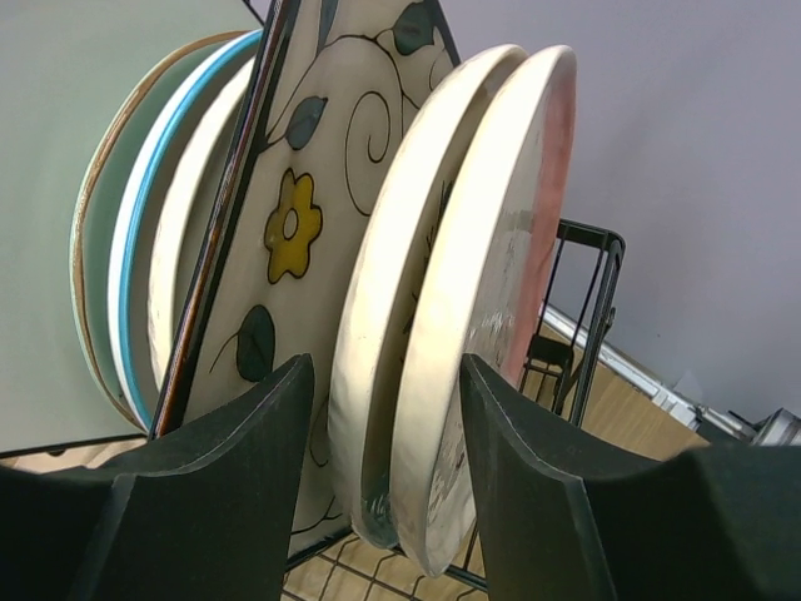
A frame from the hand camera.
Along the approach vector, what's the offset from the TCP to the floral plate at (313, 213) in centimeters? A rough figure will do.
4 centimeters
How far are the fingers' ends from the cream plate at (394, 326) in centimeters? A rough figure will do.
3 centimeters
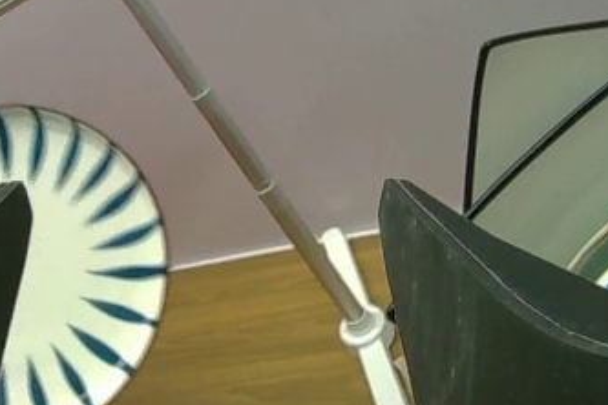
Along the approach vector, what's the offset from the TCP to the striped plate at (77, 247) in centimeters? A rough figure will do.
14 centimeters
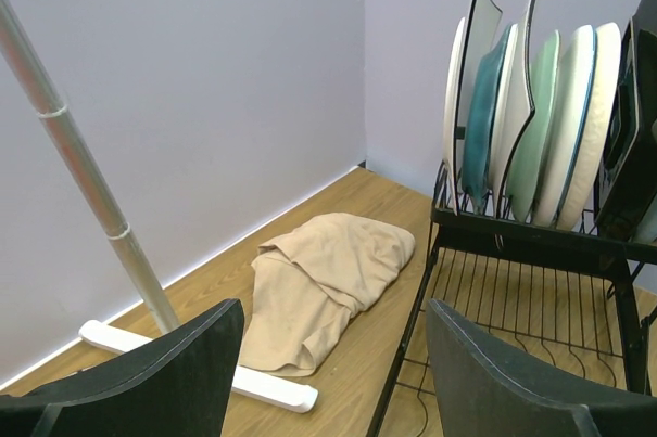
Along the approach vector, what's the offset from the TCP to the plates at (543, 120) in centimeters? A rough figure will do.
24 centimeters
